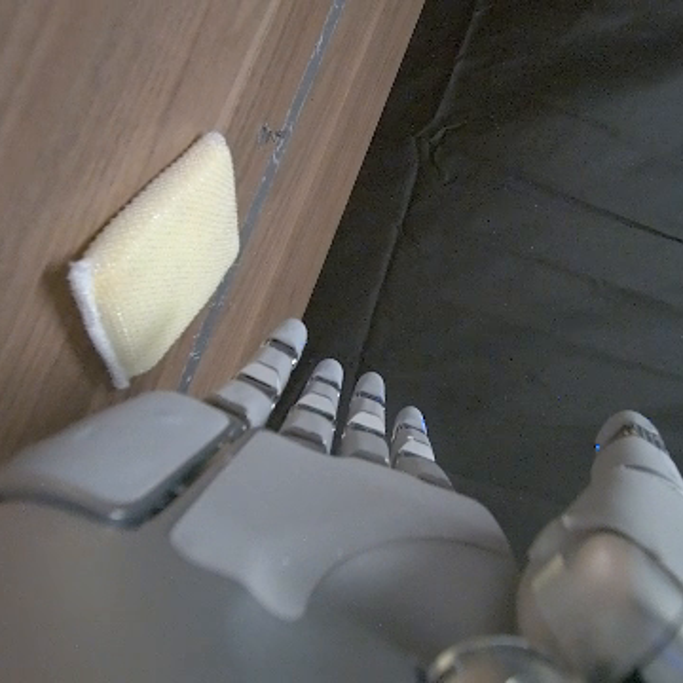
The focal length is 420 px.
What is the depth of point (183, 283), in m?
0.21
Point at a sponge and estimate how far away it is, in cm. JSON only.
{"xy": [147, 274], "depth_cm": 18.1}
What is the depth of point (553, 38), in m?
0.59
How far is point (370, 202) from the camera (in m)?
0.57
